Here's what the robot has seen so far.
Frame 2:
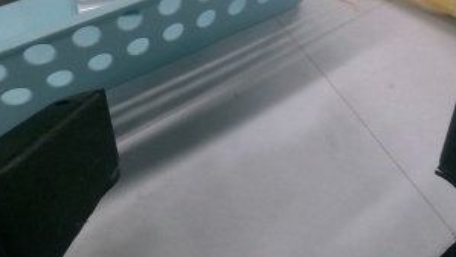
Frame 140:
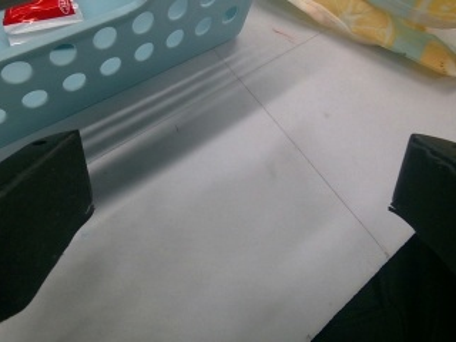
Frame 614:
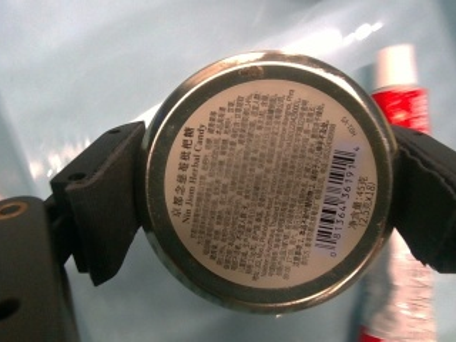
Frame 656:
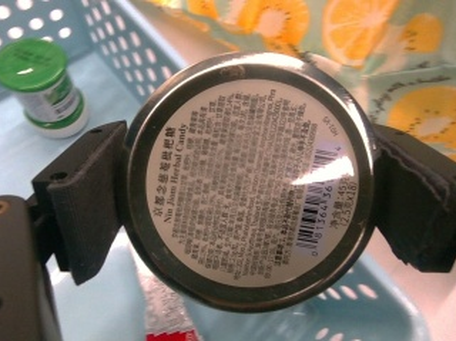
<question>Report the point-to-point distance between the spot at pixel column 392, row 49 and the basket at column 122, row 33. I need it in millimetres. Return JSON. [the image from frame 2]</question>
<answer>{"answer_mm": 129}</answer>
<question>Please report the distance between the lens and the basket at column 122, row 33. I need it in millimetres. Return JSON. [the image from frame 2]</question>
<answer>{"answer_mm": 119}</answer>
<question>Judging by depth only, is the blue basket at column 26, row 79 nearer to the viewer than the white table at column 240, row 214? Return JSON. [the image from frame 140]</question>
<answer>{"answer": true}</answer>
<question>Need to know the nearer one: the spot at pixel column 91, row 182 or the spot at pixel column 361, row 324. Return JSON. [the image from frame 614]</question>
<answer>{"answer": "spot at pixel column 91, row 182"}</answer>
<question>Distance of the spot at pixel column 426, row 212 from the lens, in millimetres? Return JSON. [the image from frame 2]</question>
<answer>{"answer_mm": 130}</answer>
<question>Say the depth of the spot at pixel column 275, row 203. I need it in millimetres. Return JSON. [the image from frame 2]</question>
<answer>{"answer_mm": 130}</answer>
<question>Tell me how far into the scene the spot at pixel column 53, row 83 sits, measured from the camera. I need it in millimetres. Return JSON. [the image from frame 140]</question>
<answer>{"answer_mm": 107}</answer>
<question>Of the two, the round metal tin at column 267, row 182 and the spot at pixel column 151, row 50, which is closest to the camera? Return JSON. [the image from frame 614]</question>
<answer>{"answer": "round metal tin at column 267, row 182"}</answer>
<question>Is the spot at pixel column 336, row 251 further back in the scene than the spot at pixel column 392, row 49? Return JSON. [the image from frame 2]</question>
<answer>{"answer": false}</answer>
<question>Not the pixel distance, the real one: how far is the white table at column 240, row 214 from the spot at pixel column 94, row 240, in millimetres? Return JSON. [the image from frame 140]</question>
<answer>{"answer_mm": 58}</answer>
